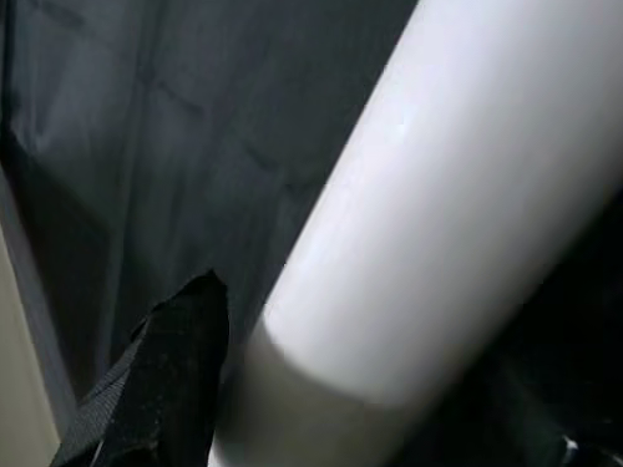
Q1. How far from the camera would you say the point at (239,462) is?
(a) 2.0 inches
(b) 3.3 inches
A1. b

Q2. Find the distance between the point at (408,203) and the camera.
(a) 2.7 inches
(b) 4.3 inches
(c) 6.8 inches
A2. a

Q3. Distance of the point at (239,462) relative to the point at (371,331)?
(a) 1.3 inches
(b) 5.9 inches
(c) 2.8 inches
(d) 12.4 inches
A3. a

Q4. what is distance of the point at (277,412) to the camera
(a) 4.9 inches
(b) 3.1 inches
(c) 1.2 inches
(d) 2.0 inches
A4. b

